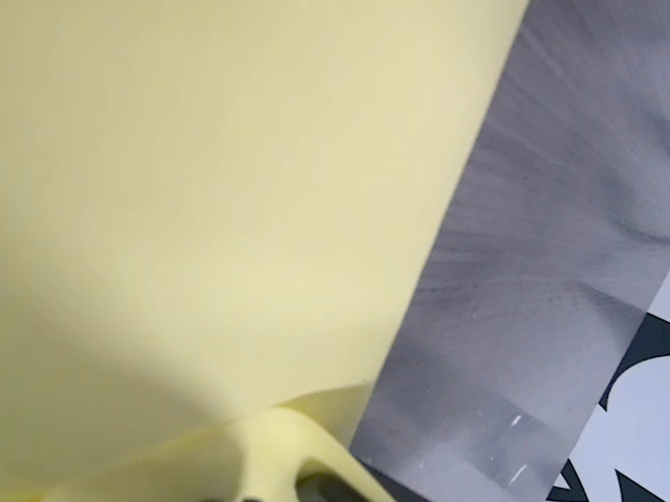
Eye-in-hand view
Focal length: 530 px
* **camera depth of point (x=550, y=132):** 15.3 cm
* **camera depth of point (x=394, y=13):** 7.6 cm
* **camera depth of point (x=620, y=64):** 17.7 cm
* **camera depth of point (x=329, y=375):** 11.0 cm
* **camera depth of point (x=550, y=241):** 20.0 cm
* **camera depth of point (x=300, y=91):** 6.8 cm
